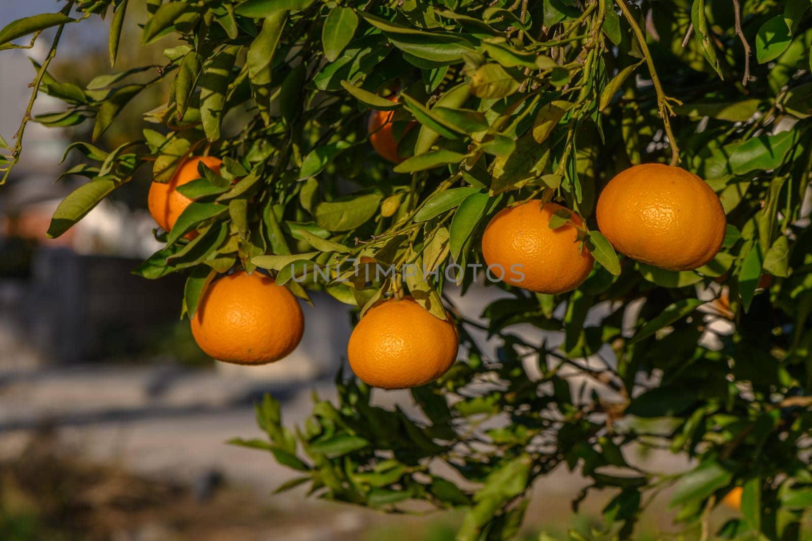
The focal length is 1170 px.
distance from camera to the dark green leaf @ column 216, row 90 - 70.9 centimetres
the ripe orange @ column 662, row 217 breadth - 7.5 centimetres
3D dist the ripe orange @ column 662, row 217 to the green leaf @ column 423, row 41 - 16.8 centimetres
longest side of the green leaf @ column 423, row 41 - 6.2 centimetres
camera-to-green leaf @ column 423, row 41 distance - 61.8 centimetres
